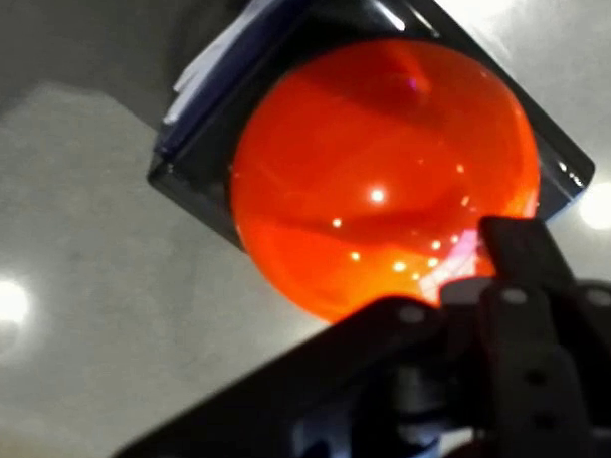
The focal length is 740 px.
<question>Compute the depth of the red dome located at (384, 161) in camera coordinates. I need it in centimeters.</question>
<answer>17.4 centimetres</answer>
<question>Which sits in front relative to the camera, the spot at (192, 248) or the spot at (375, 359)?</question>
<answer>the spot at (375, 359)</answer>
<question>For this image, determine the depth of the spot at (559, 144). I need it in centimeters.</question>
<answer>21.3 centimetres</answer>
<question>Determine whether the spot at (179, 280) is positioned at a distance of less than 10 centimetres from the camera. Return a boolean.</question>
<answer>false</answer>
